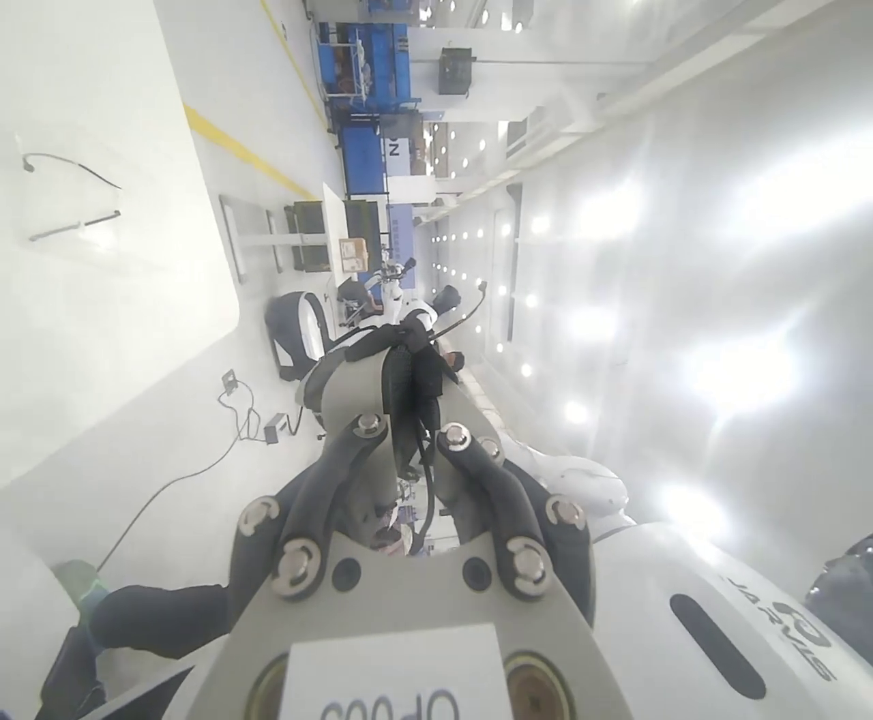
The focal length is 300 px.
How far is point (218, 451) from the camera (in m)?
1.548
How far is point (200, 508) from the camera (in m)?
1.386
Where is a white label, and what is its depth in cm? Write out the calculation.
Location: (447, 673)
Opposite edges: (288, 672), (503, 672)
Size in pixels = 503 - 288 = 215 px
Actual size: about 3.3 cm
Depth = focal length * actual size / size in pixels = 300 * 3.3 / 215 = 4.6 cm
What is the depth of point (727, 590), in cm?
29.0
